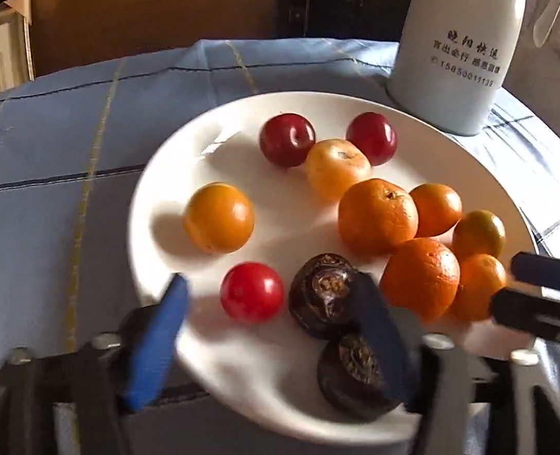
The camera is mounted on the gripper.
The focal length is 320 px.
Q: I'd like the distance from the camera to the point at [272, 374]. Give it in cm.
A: That's 12.7 cm.
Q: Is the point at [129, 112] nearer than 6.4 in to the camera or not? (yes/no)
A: no
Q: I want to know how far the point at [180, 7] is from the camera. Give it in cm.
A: Somewhere near 72.7 cm.
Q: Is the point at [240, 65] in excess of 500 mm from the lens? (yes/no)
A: no
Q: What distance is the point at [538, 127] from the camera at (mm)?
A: Roughly 350 mm.
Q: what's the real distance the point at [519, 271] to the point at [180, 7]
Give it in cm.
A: ~97.9 cm
